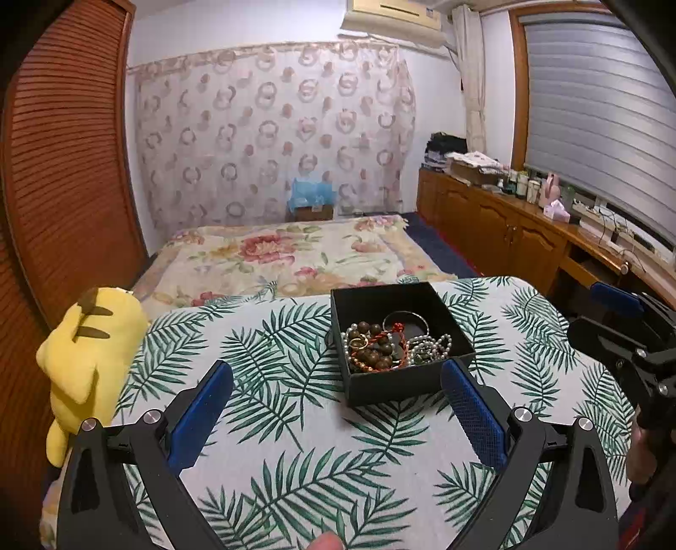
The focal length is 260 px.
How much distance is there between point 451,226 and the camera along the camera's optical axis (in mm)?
1822

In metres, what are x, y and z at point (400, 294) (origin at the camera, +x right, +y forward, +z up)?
(0.080, 0.322, -0.008)

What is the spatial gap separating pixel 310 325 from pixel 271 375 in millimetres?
91

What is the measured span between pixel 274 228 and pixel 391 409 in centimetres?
127.2

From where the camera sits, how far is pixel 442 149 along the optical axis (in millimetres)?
1794

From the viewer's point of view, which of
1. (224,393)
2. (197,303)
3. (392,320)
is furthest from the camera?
(197,303)

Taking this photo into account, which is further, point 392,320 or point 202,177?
point 202,177

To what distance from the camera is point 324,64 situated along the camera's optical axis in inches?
57.13

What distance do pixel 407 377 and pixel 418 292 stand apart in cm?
13.5

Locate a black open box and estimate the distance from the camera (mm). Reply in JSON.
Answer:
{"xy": [397, 387], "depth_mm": 226}

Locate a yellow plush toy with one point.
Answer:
(89,355)

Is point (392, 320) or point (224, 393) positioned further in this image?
point (392, 320)

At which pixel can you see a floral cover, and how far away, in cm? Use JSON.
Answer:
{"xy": [296, 253], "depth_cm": 112.8}

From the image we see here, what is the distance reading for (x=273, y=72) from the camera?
1.411 m

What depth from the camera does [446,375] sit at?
0.105 metres

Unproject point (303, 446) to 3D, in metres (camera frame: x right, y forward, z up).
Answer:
(-0.031, 0.202, -0.143)

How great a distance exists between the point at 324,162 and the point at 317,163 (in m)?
0.058

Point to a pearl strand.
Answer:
(431, 343)

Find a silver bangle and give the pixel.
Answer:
(405, 315)

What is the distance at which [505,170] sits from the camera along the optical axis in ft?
4.681

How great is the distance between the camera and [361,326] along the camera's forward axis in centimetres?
28.6

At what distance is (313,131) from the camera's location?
1763 mm
